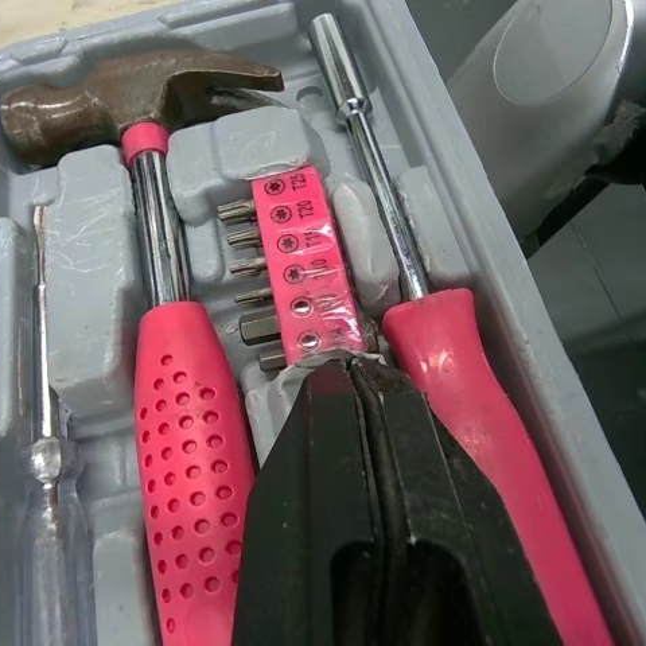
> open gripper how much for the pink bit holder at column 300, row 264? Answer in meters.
0.016 meters
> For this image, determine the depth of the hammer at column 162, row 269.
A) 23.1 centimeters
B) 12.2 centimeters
B)
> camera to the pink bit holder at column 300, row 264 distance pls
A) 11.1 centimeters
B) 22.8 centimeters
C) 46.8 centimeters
A)
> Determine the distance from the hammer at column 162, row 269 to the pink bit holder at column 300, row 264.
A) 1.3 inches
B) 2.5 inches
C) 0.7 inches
A)
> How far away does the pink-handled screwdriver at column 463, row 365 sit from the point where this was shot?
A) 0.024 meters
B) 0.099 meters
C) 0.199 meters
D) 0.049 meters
B)
